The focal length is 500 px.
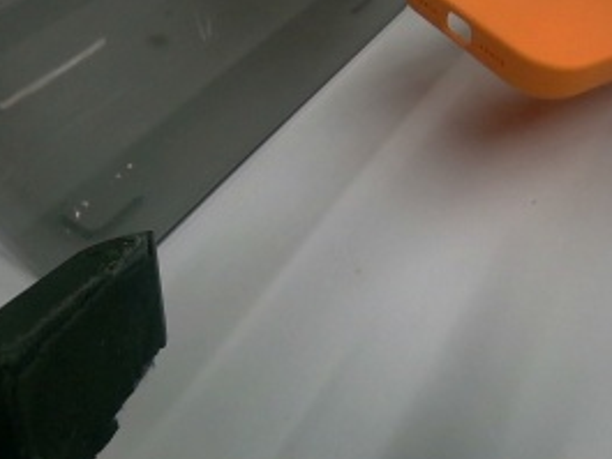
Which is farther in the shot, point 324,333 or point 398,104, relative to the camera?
point 398,104

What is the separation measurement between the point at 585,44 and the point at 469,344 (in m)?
0.096

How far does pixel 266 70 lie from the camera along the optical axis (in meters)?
0.230

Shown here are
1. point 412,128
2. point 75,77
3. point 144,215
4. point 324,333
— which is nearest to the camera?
point 324,333

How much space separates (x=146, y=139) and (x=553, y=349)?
0.555ft

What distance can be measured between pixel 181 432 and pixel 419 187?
115 mm

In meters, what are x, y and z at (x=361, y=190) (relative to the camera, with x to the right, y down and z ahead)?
(0.022, -0.015, 0.190)

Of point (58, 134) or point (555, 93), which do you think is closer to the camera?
point (555, 93)

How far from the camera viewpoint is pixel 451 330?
157 mm

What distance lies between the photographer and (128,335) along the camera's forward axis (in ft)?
0.258

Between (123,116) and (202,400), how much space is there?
12.5cm

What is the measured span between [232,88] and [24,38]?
107 mm

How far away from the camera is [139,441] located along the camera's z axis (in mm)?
144

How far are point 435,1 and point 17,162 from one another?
0.542ft

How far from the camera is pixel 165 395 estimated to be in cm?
15.0

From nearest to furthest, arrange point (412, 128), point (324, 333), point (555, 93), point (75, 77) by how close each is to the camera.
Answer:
point (555, 93) < point (324, 333) < point (412, 128) < point (75, 77)

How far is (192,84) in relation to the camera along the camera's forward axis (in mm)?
226

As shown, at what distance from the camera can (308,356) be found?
0.507 ft

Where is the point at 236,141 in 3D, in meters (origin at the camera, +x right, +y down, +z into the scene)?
(-0.027, -0.035, 0.204)

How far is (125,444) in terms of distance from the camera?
0.143 m

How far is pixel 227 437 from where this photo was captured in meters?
0.143

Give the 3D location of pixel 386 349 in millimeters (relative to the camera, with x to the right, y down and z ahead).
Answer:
(25, 37, 154)

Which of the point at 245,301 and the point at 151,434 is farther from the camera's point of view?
the point at 245,301
